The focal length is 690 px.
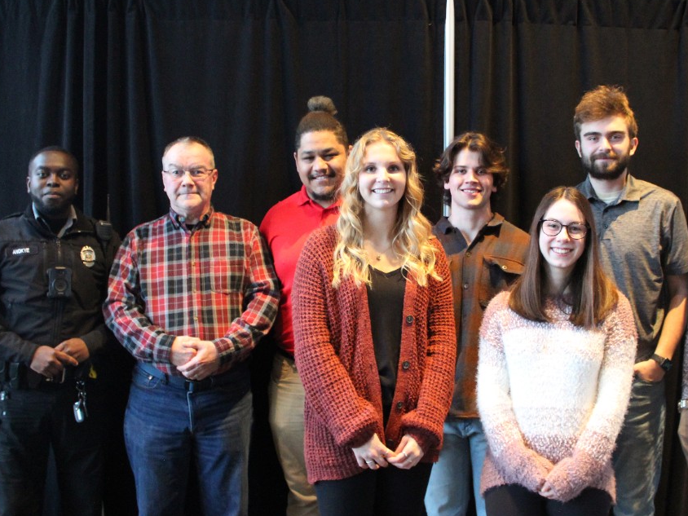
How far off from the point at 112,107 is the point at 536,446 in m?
2.16

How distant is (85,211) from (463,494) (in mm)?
1871

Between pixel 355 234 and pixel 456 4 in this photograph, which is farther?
pixel 456 4

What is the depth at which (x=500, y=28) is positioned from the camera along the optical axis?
2880 millimetres

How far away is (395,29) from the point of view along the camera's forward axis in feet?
9.57

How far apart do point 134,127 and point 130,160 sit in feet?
0.45

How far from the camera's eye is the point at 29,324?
261cm

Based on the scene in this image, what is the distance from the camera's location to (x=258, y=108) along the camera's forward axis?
9.73ft

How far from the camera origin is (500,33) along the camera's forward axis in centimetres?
288

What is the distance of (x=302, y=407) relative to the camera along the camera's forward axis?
104 inches

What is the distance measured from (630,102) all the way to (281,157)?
1512mm

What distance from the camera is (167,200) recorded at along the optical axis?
2.98 m

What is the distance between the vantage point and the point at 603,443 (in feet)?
6.09

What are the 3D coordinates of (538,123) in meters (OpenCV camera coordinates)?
(0.83, -0.57, 2.88)

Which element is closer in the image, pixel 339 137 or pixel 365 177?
pixel 365 177

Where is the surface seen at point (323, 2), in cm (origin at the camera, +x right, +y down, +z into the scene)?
(-8, -108, 292)

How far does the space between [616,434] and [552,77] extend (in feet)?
5.29

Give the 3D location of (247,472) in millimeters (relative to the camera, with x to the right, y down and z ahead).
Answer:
(-349, 784, 2588)

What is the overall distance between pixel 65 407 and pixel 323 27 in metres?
1.80

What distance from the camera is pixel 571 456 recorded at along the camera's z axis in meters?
1.86

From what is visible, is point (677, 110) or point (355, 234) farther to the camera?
point (677, 110)
